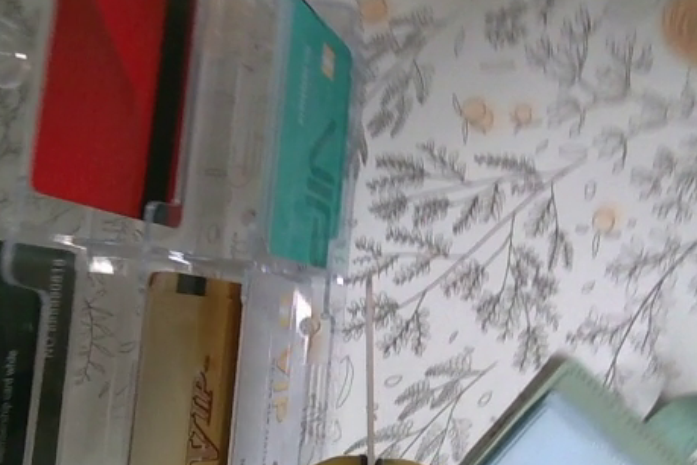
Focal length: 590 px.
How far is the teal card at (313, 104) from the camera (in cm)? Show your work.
True span ≈ 8.8 cm
Opposite edges: (301, 264), (321, 18)
Apparent span = √((321 - 301)² + (264 - 18)²) = 247 px
Depth = focal length · true span / apparent span = 590 · 8.8 / 247 = 21.0 cm
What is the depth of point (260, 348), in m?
0.190
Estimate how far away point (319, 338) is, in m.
0.234
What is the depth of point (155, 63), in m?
0.175
